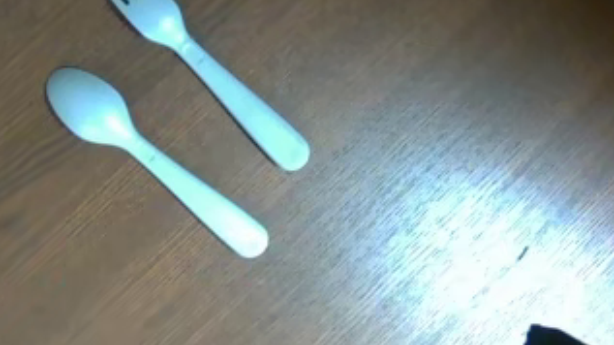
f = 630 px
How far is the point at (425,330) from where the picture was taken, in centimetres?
42.9
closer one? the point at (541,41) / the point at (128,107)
point at (128,107)
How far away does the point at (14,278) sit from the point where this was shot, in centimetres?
34.4
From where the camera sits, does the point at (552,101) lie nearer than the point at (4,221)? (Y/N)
N
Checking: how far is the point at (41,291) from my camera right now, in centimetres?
35.0
